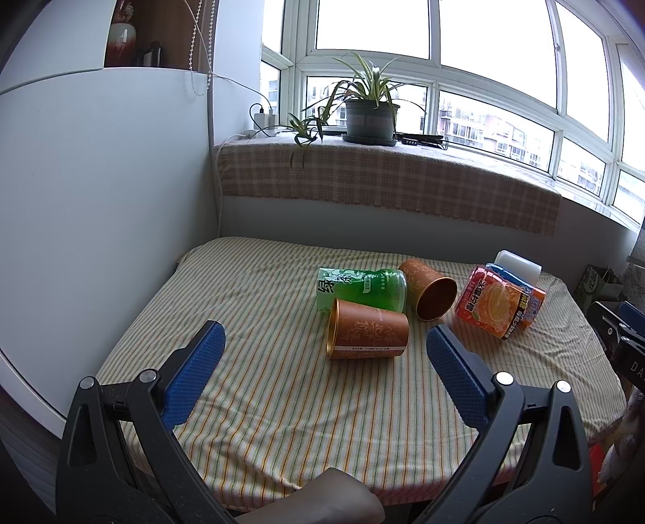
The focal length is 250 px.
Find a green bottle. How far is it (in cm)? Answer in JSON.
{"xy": [381, 288], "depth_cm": 31.1}
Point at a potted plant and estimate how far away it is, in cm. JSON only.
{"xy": [366, 95], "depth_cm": 53.2}
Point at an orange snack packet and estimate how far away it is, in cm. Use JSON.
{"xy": [491, 302], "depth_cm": 27.3}
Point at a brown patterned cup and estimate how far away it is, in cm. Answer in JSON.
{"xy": [359, 331], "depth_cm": 24.7}
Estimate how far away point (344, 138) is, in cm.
60.1
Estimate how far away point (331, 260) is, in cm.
46.3
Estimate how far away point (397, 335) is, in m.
0.253
